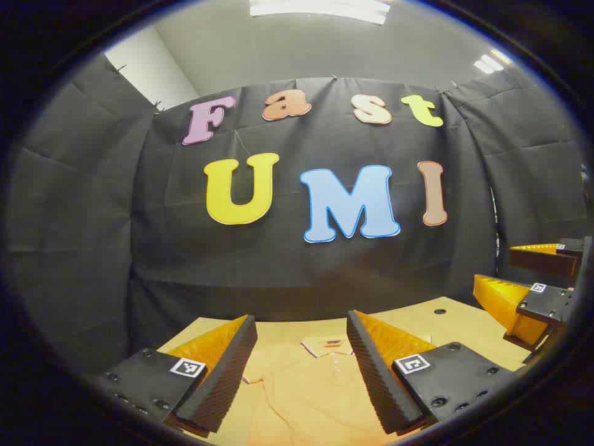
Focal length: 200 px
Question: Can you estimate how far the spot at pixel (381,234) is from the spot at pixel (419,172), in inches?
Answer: approximately 16.6in

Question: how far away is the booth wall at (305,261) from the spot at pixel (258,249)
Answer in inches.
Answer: approximately 7.7in

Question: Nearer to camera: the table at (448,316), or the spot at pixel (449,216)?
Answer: the table at (448,316)

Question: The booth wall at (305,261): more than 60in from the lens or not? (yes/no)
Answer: no

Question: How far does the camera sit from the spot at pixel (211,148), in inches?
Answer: approximately 33.9in

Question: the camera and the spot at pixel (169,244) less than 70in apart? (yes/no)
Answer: yes

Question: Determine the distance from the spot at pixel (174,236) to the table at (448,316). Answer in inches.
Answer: approximately 48.5in

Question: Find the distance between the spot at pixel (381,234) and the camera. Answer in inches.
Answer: approximately 30.3in

